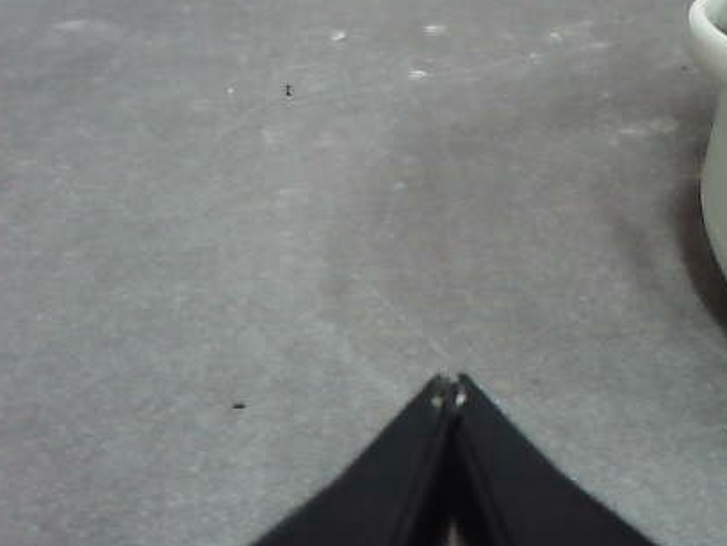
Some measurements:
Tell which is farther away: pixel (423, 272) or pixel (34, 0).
pixel (34, 0)
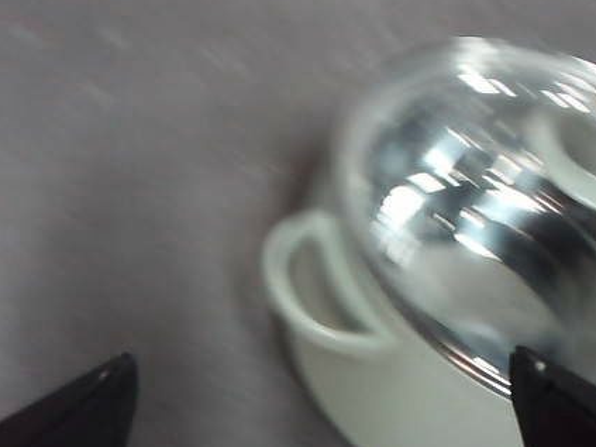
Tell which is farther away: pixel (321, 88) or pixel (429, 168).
pixel (321, 88)
